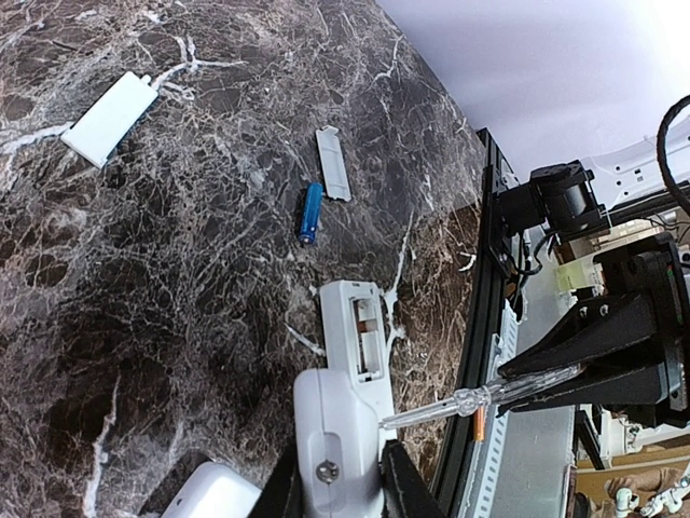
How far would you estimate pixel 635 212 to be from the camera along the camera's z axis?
1.859 ft

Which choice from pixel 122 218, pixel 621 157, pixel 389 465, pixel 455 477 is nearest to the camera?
pixel 389 465

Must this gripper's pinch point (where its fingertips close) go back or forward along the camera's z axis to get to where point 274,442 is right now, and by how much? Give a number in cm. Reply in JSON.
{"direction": "forward", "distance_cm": 8.5}

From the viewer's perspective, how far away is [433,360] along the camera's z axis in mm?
297

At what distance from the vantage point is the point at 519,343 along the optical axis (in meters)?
0.445

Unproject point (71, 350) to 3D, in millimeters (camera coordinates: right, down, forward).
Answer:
(-109, 37, 123)

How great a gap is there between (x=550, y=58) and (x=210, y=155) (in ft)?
1.911

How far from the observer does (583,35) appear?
427 millimetres

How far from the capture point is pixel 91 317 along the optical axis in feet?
0.435

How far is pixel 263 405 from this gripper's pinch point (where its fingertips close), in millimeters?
99

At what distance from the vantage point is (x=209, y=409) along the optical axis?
0.159 meters

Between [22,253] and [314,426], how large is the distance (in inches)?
5.45

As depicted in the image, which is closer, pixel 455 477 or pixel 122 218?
pixel 122 218

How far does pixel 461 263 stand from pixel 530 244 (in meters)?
0.234

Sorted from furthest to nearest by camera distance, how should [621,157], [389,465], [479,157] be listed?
1. [479,157]
2. [621,157]
3. [389,465]

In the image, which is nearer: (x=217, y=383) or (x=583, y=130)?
(x=217, y=383)

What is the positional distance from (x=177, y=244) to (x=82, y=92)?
0.325 ft

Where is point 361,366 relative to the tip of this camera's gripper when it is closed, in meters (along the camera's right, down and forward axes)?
(0.013, 0.008, 0.118)

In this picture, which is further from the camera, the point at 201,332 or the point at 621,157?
the point at 621,157

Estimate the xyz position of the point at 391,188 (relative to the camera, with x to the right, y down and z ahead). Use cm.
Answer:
(5.0, -6.4, 32.1)

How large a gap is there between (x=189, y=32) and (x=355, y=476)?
26.5cm

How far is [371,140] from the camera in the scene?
1.050 feet

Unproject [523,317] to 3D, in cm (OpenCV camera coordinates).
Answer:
(26.7, 8.1, 47.6)

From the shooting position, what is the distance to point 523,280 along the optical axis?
49.5 cm

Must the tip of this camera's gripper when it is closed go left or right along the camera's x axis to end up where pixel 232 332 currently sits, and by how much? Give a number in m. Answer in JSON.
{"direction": "left", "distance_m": 0.055}

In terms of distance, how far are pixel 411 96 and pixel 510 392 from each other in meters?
0.374

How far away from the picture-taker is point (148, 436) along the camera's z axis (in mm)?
135
